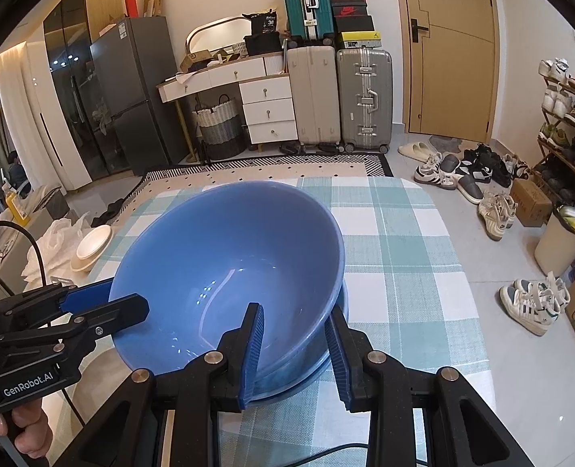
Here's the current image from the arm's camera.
Question: Find the distance between the spot at pixel (187, 93) and the camera.
A: 115 centimeters
B: 169 centimeters
C: 369 centimeters
D: 250 centimeters
Answer: B: 169 centimeters

Question: Find the distance between the spot at pixel (489, 169) and the camera.
A: 68 centimeters
B: 132 centimeters
Answer: B: 132 centimeters

Question: Find the distance between the spot at pixel (93, 191) and the camera.
A: 467 centimeters
B: 234 centimeters
Answer: B: 234 centimeters

Question: Find the distance between the spot at pixel (328, 439) and the camera.
A: 10 centimeters
B: 75 centimeters
C: 38 centimeters
D: 19 centimeters
Answer: D: 19 centimeters

Question: Find the distance between the spot at pixel (346, 139) and the camera.
A: 251 centimeters
B: 179 centimeters
C: 354 centimeters
D: 127 centimeters
Answer: B: 179 centimeters

Question: Find the distance between the spot at pixel (129, 164) and the camera.
A: 216 centimeters
B: 81 centimeters
C: 50 centimeters
D: 133 centimeters
Answer: A: 216 centimeters

Question: So how far away from us is the spot at pixel (296, 44) in this picture?
A: 268 centimeters
B: 141 centimeters
Answer: B: 141 centimeters

Question: Straight-line distance, the spot at pixel (328, 439) to the spot at pixel (346, 139)?
A: 88 centimeters
B: 41 centimeters
C: 19 centimeters
D: 190 centimeters
Answer: D: 190 centimeters

